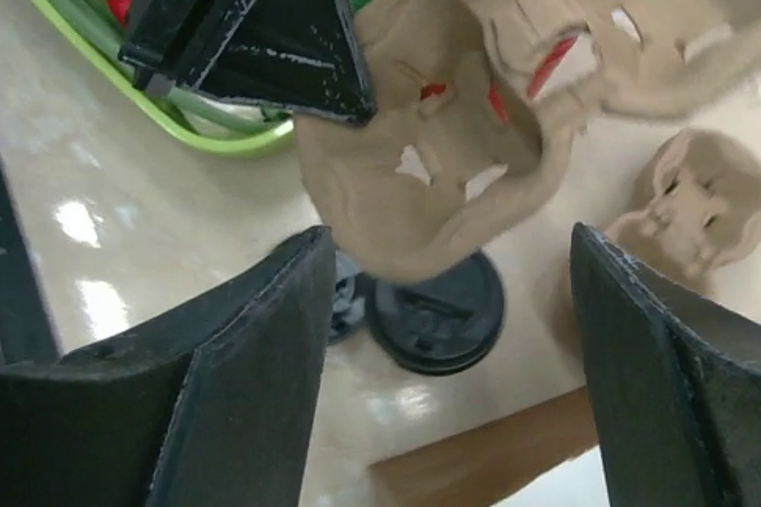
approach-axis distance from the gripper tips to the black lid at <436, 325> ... 3.2 inches
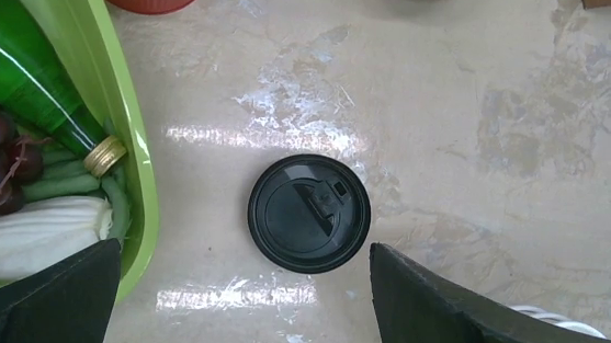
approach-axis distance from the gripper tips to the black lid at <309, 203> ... 5.2 inches
